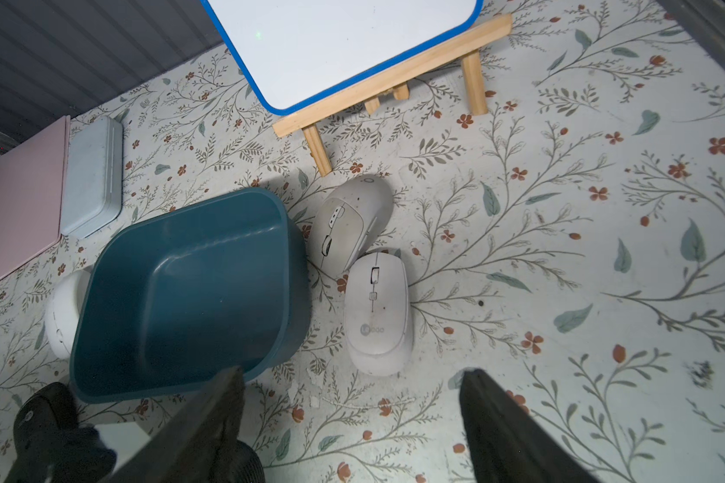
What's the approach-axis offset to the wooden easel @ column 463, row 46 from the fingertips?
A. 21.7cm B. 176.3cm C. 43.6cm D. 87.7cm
A
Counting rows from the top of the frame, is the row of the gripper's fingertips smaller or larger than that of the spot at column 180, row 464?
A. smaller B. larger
A
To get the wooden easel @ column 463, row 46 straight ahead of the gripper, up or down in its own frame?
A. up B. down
A
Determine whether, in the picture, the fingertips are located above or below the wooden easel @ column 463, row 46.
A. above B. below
B
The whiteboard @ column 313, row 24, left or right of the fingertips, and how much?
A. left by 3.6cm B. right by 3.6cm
A
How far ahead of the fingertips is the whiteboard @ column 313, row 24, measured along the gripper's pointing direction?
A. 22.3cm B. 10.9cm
A
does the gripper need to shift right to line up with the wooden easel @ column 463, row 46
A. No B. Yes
B
